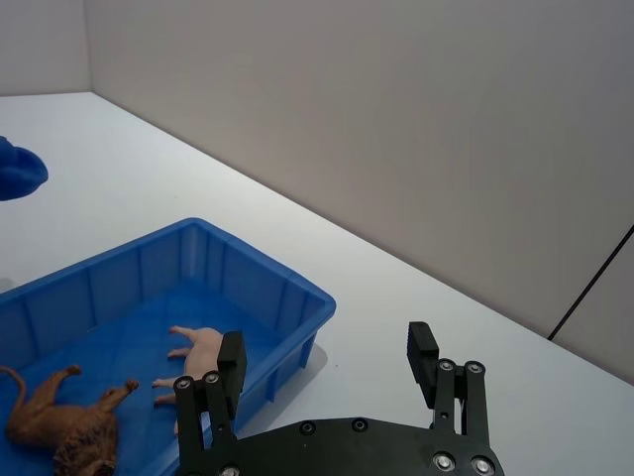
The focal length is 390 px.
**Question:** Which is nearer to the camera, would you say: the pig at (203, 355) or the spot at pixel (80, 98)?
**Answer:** The pig at (203, 355) is closest.

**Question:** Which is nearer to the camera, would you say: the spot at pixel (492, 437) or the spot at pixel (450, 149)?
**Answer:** The spot at pixel (492, 437) is closest.

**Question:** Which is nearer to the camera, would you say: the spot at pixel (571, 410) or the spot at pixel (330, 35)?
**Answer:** The spot at pixel (571, 410) is closest.

